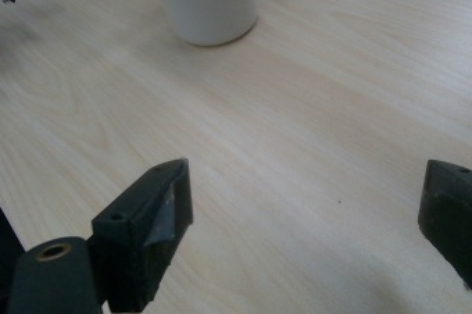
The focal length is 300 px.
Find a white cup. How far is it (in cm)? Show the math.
Location: (211, 11)
Opposite edges: (168, 16), (256, 16)
Span in the image = 256 − 168 = 88 px
Physical span ≈ 6.5 cm
Distance = focal length × physical span ÷ span in the image = 300 × 6.5 ÷ 88 = 22.2 cm
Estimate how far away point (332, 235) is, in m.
0.143
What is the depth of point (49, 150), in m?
0.193
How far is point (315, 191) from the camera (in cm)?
15.7
